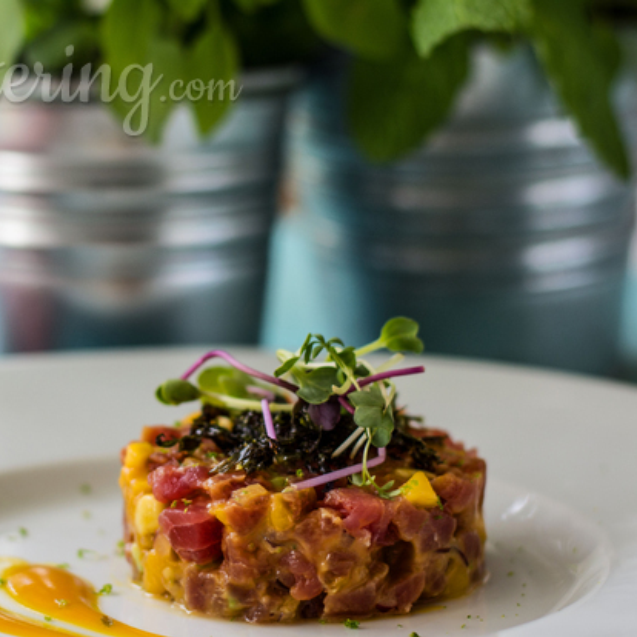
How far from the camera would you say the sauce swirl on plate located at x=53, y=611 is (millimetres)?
Around 384mm
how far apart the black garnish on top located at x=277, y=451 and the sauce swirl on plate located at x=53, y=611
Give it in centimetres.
Around 6.3cm
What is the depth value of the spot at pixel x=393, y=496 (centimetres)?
Around 37.0cm
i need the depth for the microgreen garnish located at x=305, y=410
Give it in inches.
Around 15.3in
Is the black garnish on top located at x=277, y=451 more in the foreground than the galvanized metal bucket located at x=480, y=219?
Yes
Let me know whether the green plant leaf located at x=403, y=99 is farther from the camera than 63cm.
No
